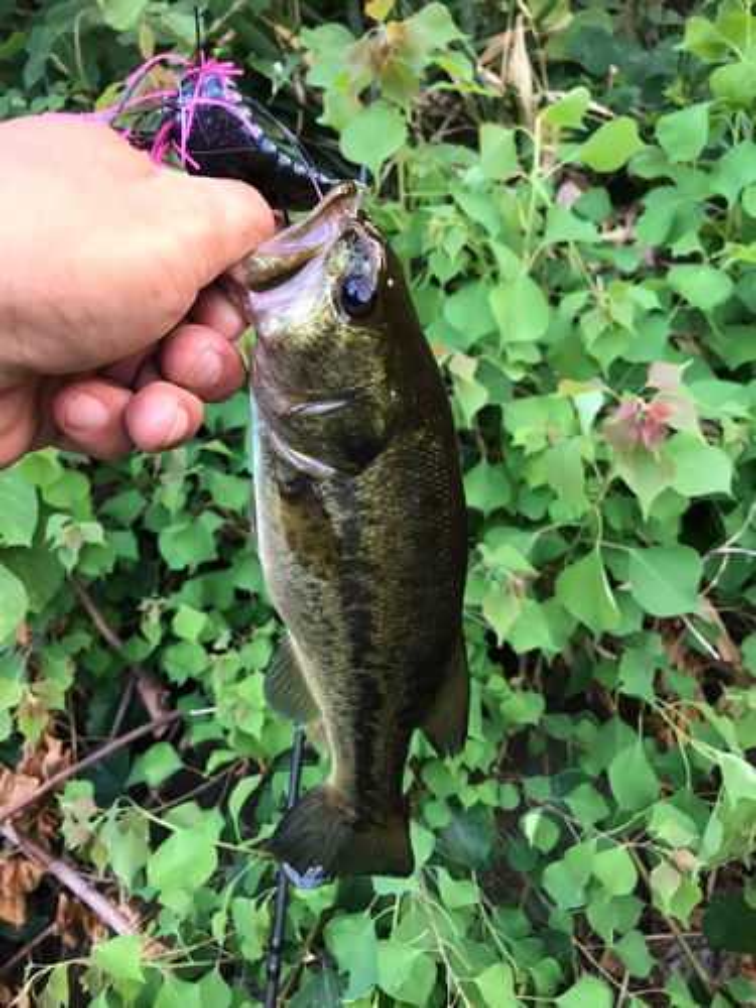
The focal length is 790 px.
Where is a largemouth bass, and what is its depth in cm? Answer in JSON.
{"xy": [351, 529], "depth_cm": 23.5}
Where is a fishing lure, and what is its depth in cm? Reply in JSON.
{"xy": [216, 132], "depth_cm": 21.7}
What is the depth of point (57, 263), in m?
0.204
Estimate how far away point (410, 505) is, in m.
0.231
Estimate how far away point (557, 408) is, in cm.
34.4
